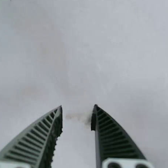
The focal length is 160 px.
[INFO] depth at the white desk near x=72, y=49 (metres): 0.174
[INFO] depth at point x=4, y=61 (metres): 0.181
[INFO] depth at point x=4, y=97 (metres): 0.192
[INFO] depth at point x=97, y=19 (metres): 0.165
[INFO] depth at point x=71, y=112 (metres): 0.193
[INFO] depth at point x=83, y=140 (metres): 0.201
